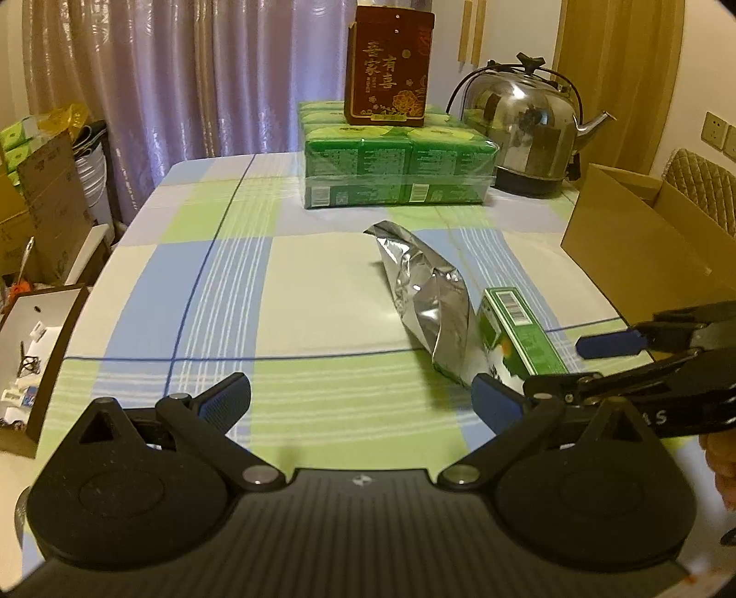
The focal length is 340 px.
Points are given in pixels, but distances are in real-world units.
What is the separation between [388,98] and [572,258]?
313mm

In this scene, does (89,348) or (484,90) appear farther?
(484,90)

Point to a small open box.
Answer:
[32,359]

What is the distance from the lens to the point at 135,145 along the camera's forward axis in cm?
96.5

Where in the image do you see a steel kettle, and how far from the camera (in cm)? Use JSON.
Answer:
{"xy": [525, 124], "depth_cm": 43.5}

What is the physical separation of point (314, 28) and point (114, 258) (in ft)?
3.13

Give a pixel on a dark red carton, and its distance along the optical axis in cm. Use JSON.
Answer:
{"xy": [389, 65], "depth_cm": 36.4}

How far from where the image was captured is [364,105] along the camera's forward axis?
401mm

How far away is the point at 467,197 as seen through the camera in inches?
17.38

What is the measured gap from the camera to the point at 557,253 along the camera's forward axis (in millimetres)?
377

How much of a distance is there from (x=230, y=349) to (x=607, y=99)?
3.037 feet

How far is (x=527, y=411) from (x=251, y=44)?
120.3 cm

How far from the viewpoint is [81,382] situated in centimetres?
22.9

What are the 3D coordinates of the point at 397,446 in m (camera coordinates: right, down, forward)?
(0.024, 0.099, 0.212)

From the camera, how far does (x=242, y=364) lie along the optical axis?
0.26 m

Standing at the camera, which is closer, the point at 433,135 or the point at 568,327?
the point at 568,327

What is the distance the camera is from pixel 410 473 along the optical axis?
0.201 feet

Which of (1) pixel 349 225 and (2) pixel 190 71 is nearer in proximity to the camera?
(1) pixel 349 225

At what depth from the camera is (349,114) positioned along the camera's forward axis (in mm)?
411

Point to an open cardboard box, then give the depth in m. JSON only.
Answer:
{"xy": [644, 239], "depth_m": 0.260}

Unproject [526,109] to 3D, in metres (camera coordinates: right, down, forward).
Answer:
(0.250, -0.285, 0.423)
